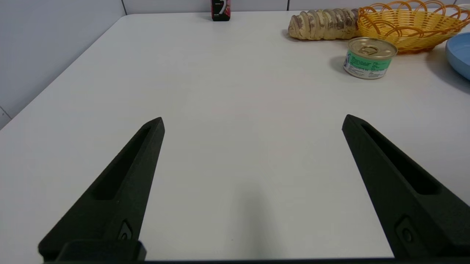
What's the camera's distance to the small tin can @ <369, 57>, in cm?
32.2
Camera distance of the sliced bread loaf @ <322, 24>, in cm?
42.7
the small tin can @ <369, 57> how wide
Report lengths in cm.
5.8
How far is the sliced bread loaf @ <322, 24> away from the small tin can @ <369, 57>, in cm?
14.4
